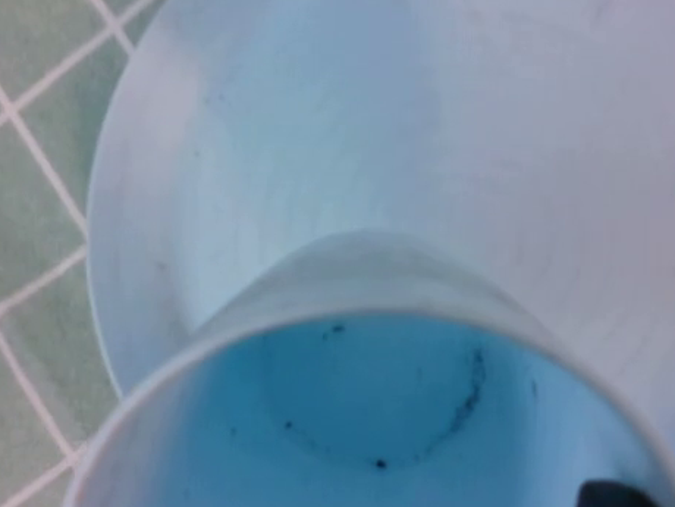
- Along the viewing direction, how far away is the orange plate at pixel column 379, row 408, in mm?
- I don't see the orange plate anywhere in the frame.
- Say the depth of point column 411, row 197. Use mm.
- About 240 millimeters
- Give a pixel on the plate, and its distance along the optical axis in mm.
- column 416, row 99, 242 millimeters
